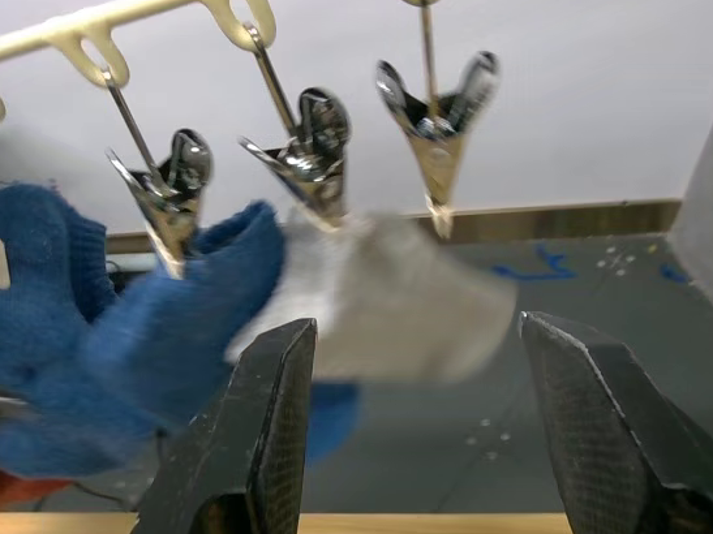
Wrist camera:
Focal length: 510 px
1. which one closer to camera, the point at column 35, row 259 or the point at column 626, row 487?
the point at column 626, row 487
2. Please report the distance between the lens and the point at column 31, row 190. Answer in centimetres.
21.6 cm
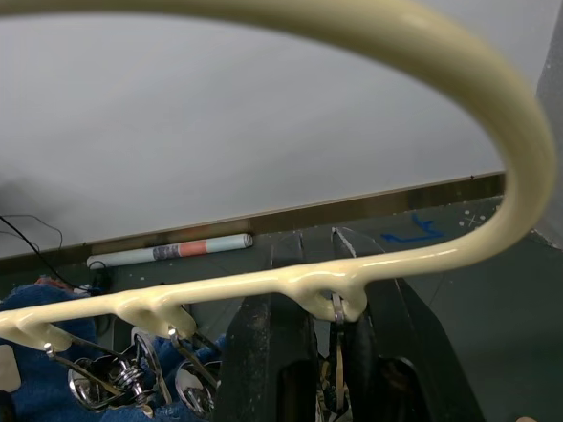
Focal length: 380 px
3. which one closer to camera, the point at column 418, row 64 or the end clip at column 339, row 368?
the point at column 418, row 64
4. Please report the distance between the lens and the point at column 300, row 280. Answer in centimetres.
6.5 cm
